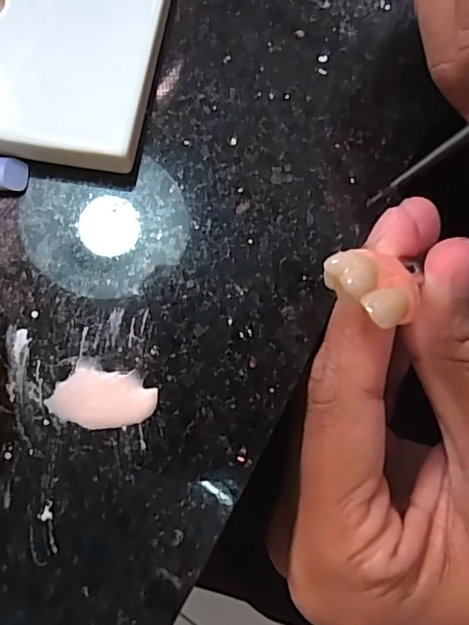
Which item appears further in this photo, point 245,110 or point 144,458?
point 245,110

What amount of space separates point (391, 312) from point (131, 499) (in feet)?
0.223

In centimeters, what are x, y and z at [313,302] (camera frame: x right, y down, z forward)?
(1.9, -0.4, 13.2)

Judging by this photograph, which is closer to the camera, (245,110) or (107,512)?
(107,512)

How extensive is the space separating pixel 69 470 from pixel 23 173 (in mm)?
75

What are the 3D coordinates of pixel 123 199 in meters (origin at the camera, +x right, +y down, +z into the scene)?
(-0.030, -0.031, 0.132)

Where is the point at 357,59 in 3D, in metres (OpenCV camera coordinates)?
(0.037, -0.076, 0.148)

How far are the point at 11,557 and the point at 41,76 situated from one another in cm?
11.7

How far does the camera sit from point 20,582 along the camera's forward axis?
4.48 inches

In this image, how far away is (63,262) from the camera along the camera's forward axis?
0.419ft

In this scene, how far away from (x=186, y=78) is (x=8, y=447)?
10.8 cm

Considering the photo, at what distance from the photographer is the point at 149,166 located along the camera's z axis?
0.441 feet

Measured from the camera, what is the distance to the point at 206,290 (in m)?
0.130

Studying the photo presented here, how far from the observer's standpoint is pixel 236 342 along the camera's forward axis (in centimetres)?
12.8

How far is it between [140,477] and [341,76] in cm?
12.1

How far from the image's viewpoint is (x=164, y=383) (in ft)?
0.409

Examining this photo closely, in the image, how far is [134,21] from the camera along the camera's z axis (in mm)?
136

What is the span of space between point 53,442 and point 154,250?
0.051 meters

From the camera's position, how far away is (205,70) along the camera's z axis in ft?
0.468

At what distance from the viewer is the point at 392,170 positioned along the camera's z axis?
14.1 centimetres
